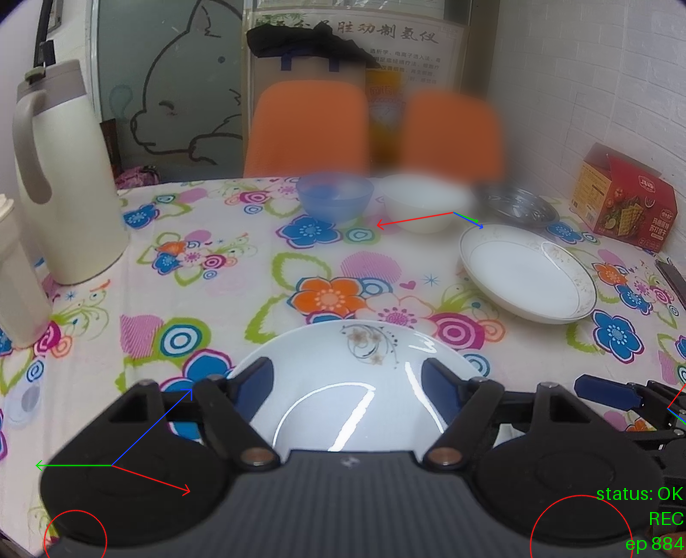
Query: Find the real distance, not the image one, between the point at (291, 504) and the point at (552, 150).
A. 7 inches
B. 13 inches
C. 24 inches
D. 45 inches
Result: D
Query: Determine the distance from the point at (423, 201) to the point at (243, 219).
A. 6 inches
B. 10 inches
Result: B
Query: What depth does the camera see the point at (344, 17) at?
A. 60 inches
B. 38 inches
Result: B
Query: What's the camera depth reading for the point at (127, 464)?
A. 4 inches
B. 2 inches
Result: B
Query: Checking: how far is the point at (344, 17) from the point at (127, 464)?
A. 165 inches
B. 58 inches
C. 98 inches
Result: B
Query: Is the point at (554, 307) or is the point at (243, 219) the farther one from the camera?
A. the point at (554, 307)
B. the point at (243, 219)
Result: B
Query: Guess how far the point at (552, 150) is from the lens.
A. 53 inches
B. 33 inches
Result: B
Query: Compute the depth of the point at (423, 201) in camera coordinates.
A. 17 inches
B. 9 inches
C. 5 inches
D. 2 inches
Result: A
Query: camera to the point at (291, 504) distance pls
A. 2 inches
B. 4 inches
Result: A
